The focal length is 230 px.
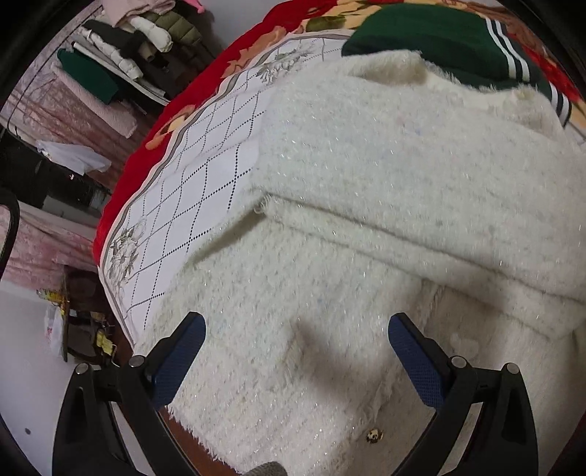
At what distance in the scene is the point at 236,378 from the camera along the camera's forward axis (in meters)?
0.181

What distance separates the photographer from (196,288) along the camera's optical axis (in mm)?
231

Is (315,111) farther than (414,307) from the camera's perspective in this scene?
Yes

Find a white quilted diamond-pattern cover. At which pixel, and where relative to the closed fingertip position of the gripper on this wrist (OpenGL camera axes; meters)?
(190,183), offset (-0.154, 0.130, -0.173)

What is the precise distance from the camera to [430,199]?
15.7 centimetres

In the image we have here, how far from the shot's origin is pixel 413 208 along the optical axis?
0.160 m

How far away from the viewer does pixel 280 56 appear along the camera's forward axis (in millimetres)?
357

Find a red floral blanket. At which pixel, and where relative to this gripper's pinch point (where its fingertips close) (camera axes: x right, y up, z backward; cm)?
[205,99], offset (-20.8, 38.3, -28.3)

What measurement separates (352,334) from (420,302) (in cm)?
5.7

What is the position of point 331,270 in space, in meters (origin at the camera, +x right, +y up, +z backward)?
(0.030, -0.019, -0.180)

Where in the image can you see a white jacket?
[124,58]

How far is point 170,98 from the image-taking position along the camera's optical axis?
971mm

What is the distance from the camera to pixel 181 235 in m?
0.274

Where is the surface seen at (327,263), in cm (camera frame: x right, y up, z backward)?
(2.8, -1.4, -18.3)

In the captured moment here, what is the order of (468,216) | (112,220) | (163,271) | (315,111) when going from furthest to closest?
(112,220), (163,271), (315,111), (468,216)

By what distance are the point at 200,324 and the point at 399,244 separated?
146 millimetres

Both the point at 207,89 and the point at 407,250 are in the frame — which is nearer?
the point at 407,250

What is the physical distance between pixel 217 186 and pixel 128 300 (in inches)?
9.77

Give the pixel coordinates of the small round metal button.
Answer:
(374,436)

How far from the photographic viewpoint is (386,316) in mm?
150

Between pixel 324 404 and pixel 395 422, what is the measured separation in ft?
0.202
